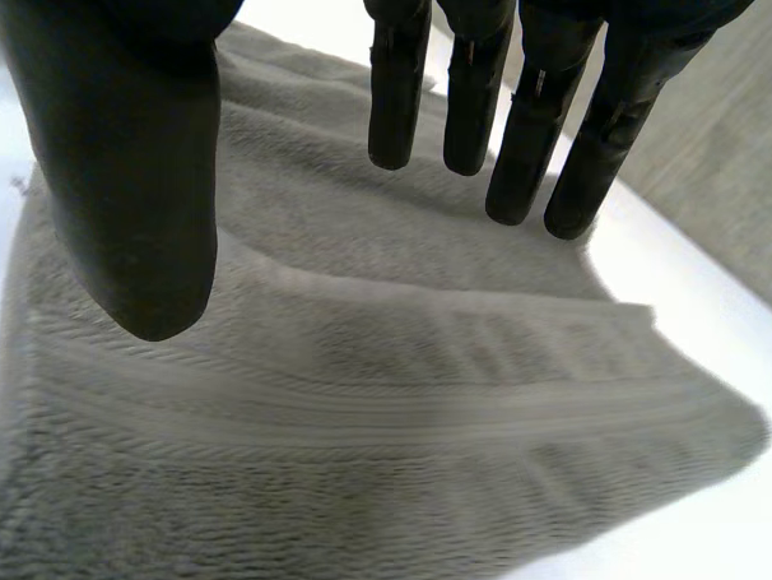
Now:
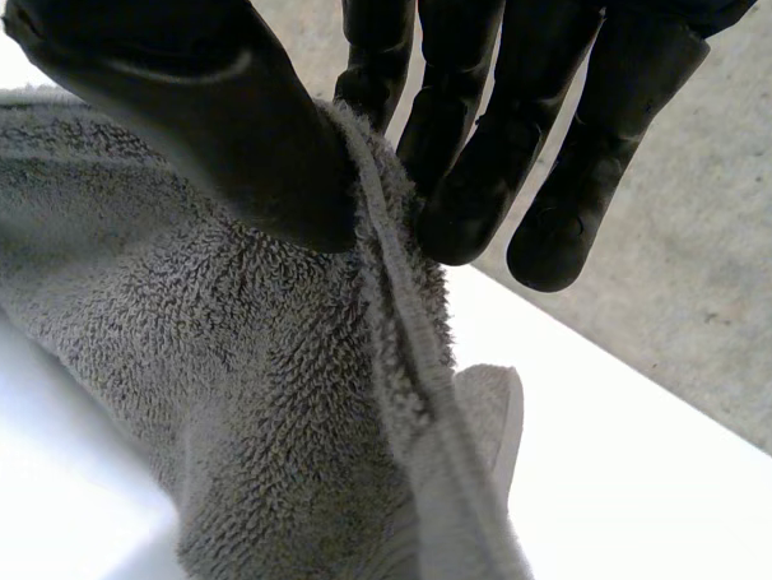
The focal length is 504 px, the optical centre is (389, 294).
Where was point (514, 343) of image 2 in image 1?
[762, 367]
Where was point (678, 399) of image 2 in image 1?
out of view
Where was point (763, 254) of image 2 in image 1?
out of view
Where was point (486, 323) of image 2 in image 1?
[730, 336]
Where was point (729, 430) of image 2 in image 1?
out of view
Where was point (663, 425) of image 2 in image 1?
out of view
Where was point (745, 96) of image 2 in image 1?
out of view
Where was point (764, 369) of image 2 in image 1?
out of view
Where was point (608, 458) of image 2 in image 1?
out of view
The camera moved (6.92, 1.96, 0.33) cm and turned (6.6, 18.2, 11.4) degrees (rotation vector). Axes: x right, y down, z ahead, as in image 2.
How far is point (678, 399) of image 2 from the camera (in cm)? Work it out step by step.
In image 1: out of view, so can't triangulate
Depth ~ 62.4 cm
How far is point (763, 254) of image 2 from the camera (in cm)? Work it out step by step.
In image 1: out of view, so can't triangulate
Depth ~ 56.8 cm
